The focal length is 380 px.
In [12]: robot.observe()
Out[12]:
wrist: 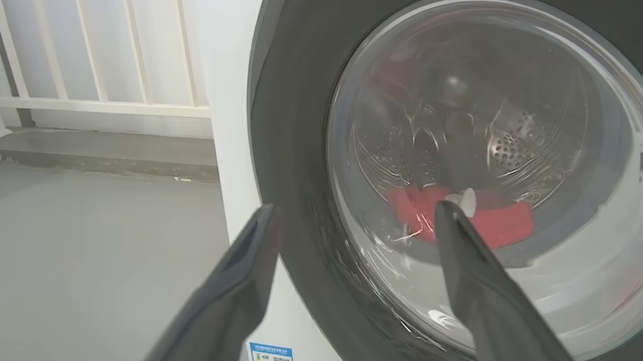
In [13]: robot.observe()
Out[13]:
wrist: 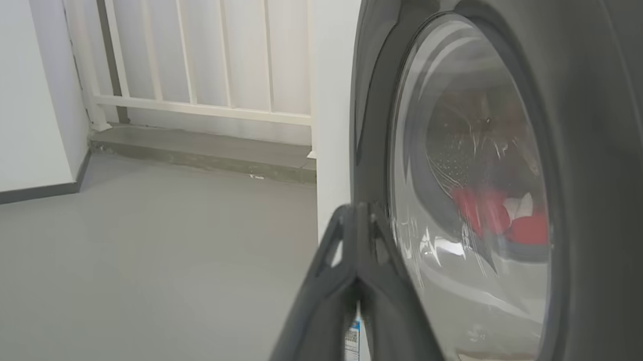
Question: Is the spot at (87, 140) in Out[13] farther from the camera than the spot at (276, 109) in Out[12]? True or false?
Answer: true

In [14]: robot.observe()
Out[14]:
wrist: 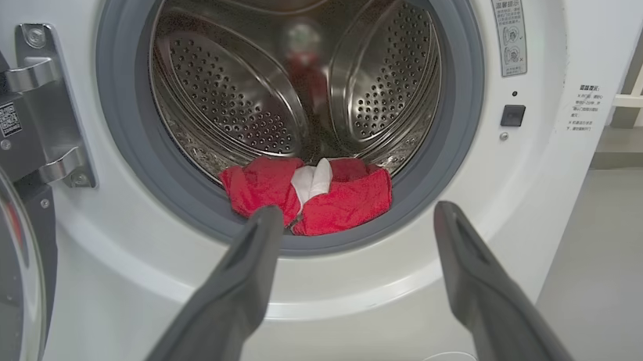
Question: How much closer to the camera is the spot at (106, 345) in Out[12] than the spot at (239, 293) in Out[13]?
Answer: 0.15 m

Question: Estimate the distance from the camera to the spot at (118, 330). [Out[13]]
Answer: about 0.85 m

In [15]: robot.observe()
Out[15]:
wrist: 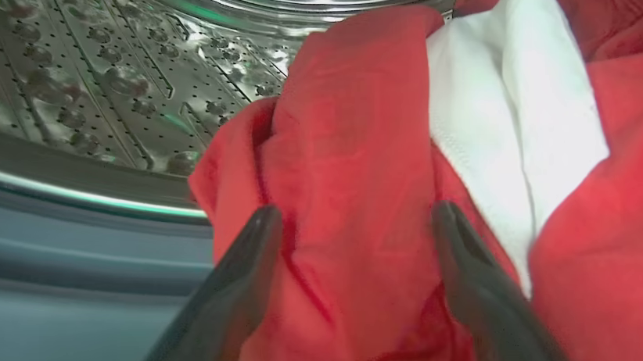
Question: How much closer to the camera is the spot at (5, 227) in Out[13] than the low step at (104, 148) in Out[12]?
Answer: 0.29 m

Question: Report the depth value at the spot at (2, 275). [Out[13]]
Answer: about 1.06 m

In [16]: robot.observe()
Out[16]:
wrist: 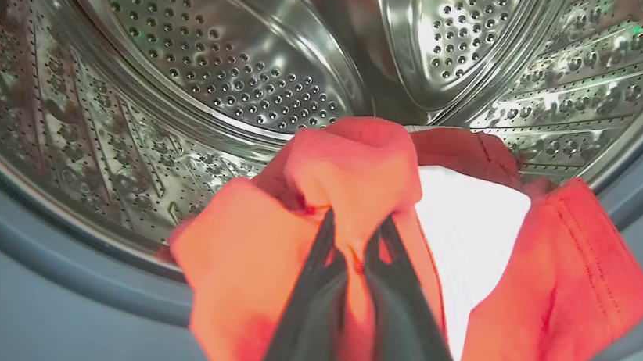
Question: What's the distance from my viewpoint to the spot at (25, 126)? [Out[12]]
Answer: about 1.81 m

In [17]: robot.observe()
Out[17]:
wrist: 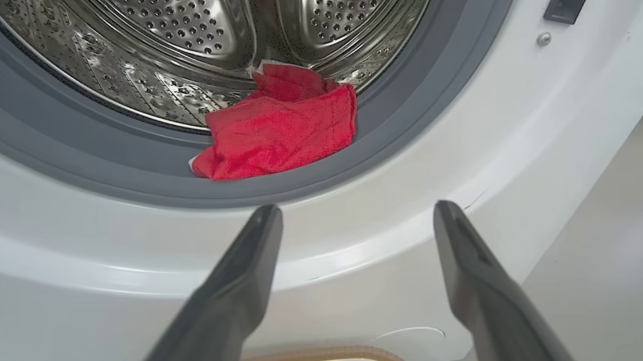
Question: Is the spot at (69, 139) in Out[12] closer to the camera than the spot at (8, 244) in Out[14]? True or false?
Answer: false

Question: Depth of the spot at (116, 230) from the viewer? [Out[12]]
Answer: about 1.19 m

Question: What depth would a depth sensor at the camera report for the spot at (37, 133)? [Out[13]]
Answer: about 1.40 m

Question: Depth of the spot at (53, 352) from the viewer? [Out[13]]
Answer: about 0.79 m

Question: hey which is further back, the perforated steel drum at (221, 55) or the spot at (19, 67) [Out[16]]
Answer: the perforated steel drum at (221, 55)

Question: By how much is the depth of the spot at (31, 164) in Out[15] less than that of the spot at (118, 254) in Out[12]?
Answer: 0.94 m

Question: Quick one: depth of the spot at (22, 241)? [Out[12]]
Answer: about 1.16 m

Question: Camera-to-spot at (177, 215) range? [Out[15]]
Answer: about 0.15 m

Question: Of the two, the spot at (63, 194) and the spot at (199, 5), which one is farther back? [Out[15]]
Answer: the spot at (199, 5)

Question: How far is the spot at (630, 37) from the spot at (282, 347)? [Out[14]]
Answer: about 0.49 m

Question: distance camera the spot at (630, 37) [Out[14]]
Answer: about 0.30 m

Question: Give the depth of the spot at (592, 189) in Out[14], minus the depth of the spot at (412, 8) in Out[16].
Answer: 0.76 m

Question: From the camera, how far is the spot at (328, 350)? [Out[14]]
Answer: about 0.47 m

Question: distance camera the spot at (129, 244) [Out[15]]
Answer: about 0.14 m

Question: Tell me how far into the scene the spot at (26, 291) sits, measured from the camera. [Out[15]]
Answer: about 0.12 m

